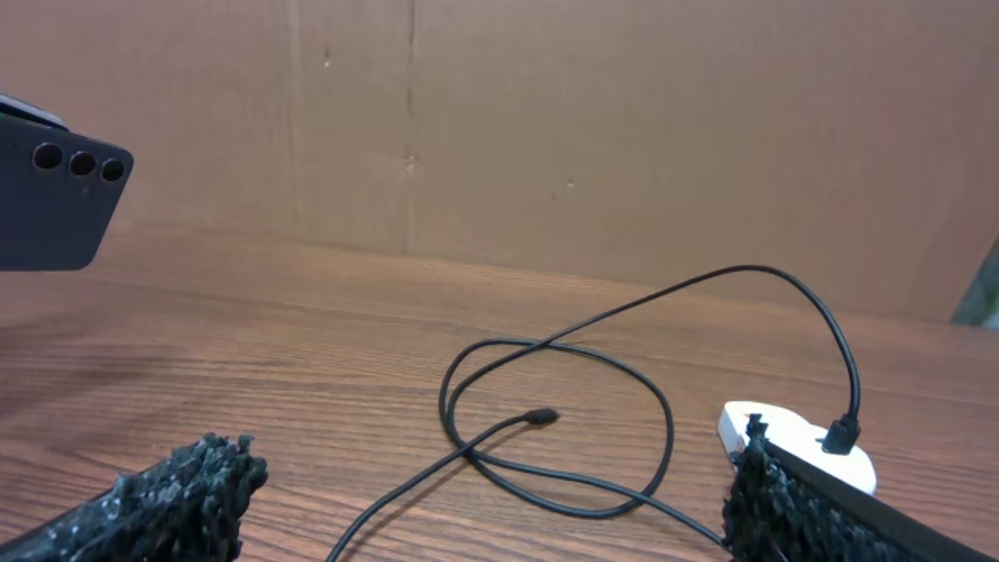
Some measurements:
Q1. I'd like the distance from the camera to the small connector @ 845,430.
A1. around 11 inches

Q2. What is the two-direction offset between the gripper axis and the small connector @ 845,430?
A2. 8 inches right, 5 inches down

